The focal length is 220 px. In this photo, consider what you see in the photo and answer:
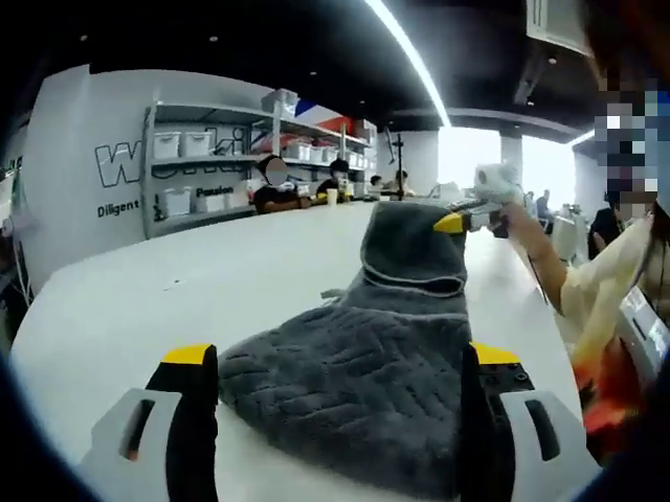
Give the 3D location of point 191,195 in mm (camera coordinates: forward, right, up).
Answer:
(2167, -1764, 669)

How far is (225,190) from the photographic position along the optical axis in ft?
8.437

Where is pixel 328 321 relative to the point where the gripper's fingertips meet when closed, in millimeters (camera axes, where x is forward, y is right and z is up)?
(72, -7, -14)

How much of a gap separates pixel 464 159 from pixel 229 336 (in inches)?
246.39

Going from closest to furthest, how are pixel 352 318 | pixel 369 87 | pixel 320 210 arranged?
1. pixel 352 318
2. pixel 320 210
3. pixel 369 87

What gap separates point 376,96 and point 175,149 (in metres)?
3.858

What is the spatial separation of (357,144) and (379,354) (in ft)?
16.147

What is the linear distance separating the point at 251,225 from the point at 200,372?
0.866m

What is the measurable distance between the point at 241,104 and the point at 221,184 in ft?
3.997

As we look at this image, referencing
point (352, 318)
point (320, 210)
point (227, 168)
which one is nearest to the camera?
point (352, 318)

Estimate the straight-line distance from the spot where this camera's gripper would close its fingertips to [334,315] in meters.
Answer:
0.080

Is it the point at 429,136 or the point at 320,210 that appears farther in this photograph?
the point at 429,136

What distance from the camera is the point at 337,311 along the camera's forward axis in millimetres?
208

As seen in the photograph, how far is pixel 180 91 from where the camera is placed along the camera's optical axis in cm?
160.5

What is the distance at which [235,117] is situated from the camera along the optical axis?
209.7 cm

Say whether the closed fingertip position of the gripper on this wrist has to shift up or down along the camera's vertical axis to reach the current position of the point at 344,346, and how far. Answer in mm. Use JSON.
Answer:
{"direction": "down", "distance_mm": 25}

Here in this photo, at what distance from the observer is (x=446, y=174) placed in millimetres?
5195

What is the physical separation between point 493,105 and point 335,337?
213.78 inches

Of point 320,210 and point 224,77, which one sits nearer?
point 320,210

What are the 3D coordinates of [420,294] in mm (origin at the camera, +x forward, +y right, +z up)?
(271, 106, -56)

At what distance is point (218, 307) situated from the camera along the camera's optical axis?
0.266 m

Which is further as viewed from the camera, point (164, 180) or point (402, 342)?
point (164, 180)

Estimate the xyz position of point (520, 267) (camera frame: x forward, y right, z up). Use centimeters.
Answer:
(39.2, 42.9, -3.8)

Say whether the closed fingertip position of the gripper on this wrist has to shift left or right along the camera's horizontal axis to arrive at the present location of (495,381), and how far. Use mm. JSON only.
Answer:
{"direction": "right", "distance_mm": 64}

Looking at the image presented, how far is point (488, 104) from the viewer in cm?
313.4

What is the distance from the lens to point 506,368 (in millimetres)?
63

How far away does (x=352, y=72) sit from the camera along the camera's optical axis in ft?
8.772
